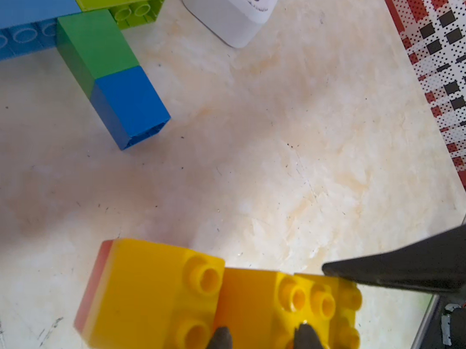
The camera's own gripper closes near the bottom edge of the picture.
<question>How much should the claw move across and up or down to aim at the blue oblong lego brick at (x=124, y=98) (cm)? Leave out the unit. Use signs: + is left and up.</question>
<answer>[8.8, 4.8]</answer>
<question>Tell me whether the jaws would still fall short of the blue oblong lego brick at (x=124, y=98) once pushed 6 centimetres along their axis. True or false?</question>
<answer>true</answer>
